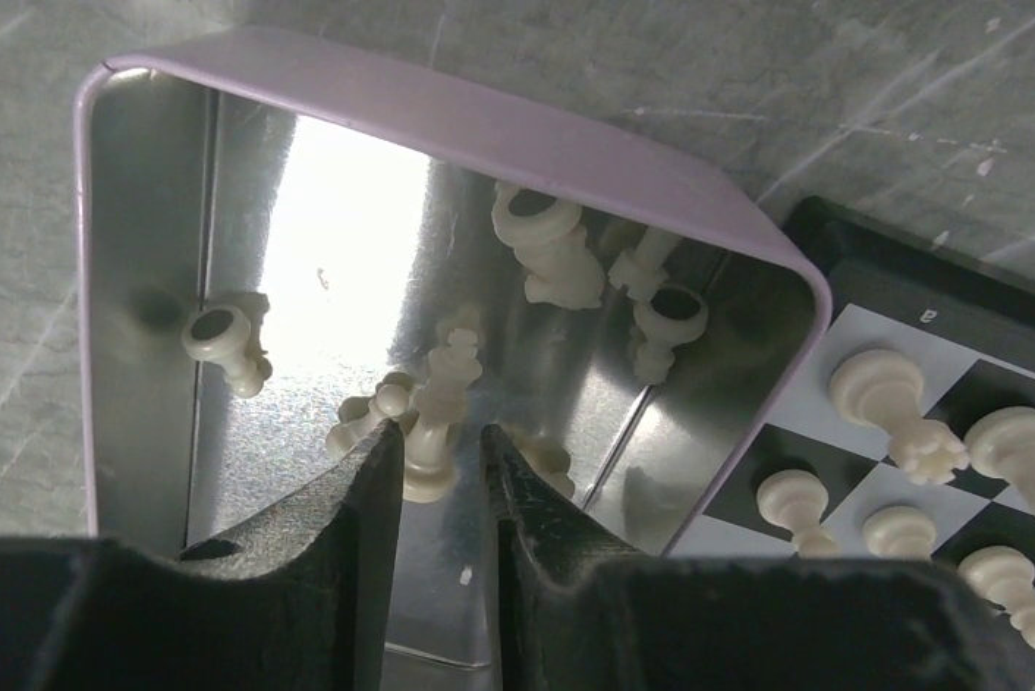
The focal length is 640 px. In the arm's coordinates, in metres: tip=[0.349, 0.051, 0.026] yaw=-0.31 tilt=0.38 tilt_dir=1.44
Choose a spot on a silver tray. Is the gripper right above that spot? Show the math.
Silver tray: pixel (433, 110)
Going straight down, the gripper lands at: (440, 429)
Error right in the image ≈ 0.002 m
Error up in the image ≈ 0.073 m
Image right, in the arm's axes = (cos(yaw), sin(yaw)) = (cos(-0.31), sin(-0.31)) = (0.952, -0.305)
Image up, in the arm's axes = (-sin(yaw), cos(yaw)) = (0.305, 0.952)
Move = error right × image right + error up × image up = 0.002 × (0.952, -0.305) + 0.073 × (0.305, 0.952) = (0.024, 0.069) m
Target = tip + move = (0.349, 0.051) + (0.024, 0.069) = (0.373, 0.120) m
Length of the move = √(0.024² + 0.069²) = 0.073 m
Lined up (within 0.02 m)? 0.073 ≥ 0.02, so no
